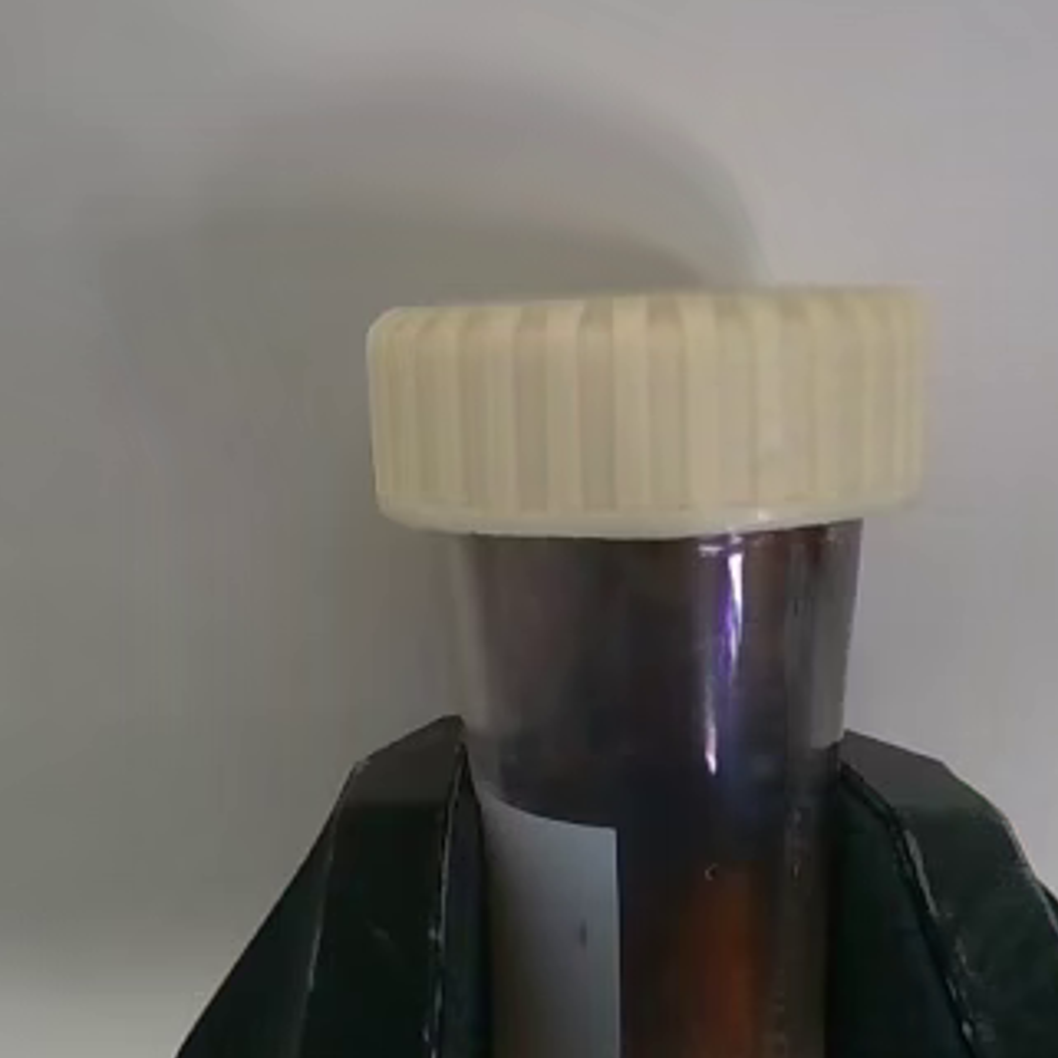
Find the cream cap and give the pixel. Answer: (x=650, y=413)
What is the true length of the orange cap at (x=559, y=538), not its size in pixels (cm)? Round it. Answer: I can't see the orange cap here.
